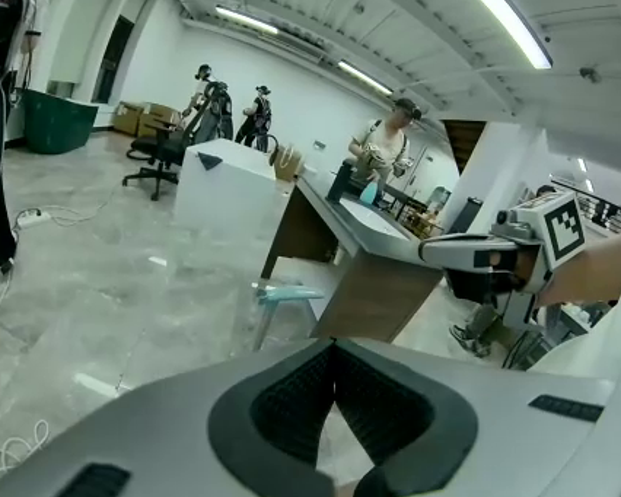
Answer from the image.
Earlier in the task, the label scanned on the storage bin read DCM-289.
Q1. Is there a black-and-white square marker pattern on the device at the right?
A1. Yes, the device at the right has a black-and-white square marker on it.

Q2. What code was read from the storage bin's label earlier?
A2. The label on the storage bin read DCM-289.

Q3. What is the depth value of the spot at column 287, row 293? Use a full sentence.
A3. The camera sees the spot at column 287, row 293 at a depth of 1.2 feet.

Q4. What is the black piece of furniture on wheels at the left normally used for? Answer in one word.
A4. Sitting

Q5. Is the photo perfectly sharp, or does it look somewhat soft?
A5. The photo looks somewhat soft, with little fine detail in the background.

